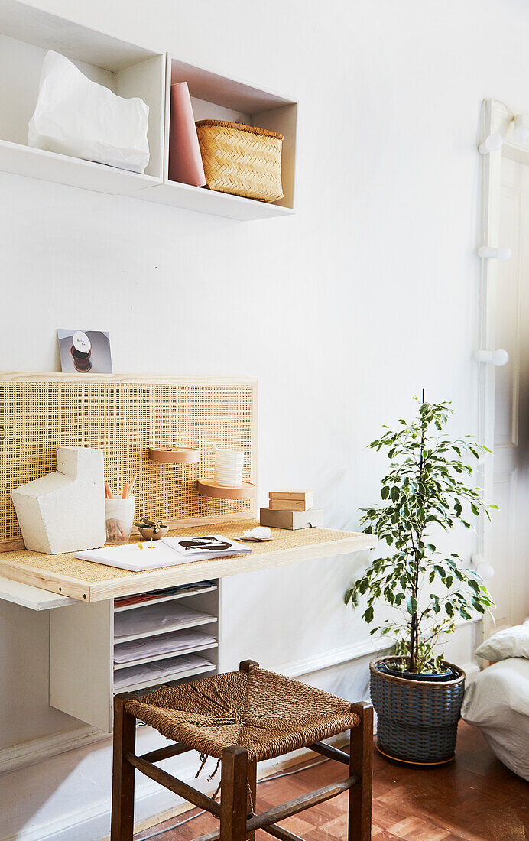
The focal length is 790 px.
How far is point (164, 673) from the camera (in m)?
1.836
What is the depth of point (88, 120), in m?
1.719
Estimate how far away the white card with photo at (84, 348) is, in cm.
197.5
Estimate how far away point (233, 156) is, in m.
2.041
